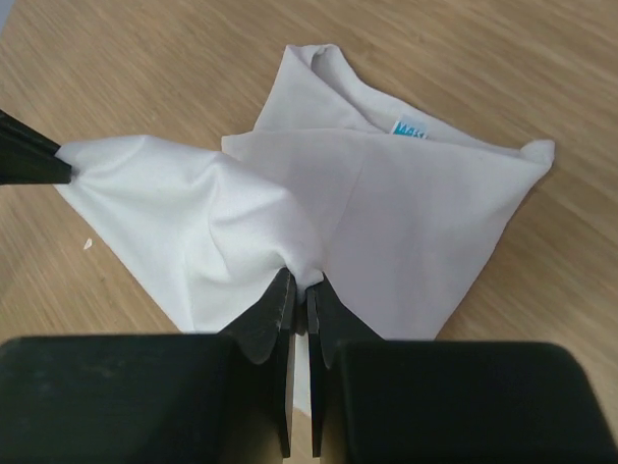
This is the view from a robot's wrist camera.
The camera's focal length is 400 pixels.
Question: Determine whether the point at column 249, row 91 or the point at column 87, row 287 is closer to the camera.
Answer: point at column 249, row 91

Question: From where this photo was taken, how far away is the point at column 312, row 191 (meters)? Round it. Leave out the unit.
Answer: 0.29

Question: How far is the point at column 438, row 146 from me, looking through this camera (meters)? Round it. Leave out the unit.
Answer: 0.26

Question: Could you estimate how much farther the point at column 128, row 303 is from the camera than the point at column 544, row 108 (meters)? Round it. Leave out the unit.
Answer: 0.16

Question: What is the depth value of the point at column 552, row 127 (meters)? Round it. Leave out the unit.
Answer: 0.23

Question: How distant is the point at column 87, row 287 from the point at column 312, row 191 (meters)? Round it. Leave out the unit.
Answer: 0.29

